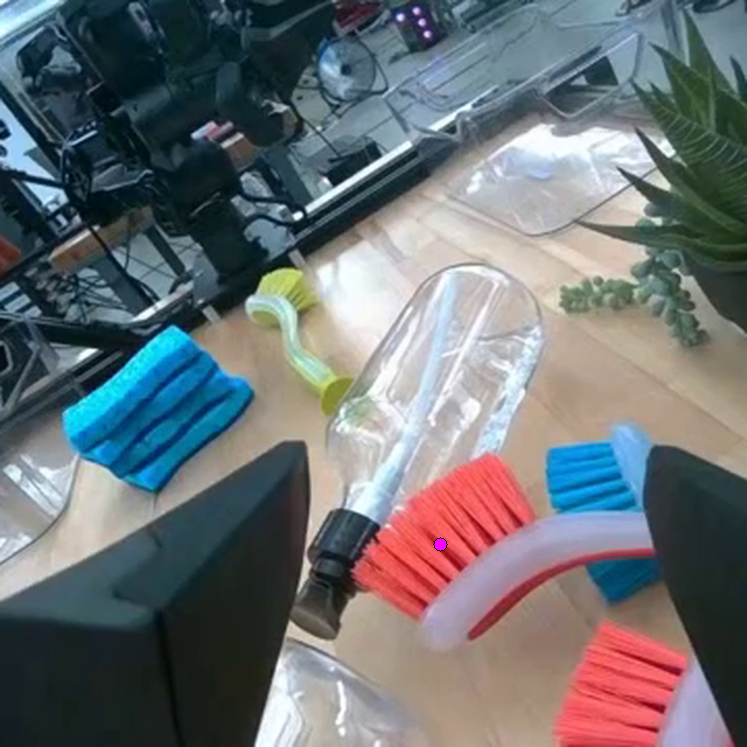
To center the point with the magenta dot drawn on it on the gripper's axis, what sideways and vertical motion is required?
The move is 0.002 m to the left and 0.085 m down.
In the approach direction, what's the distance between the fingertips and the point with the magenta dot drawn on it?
I'd say 0.105 m.
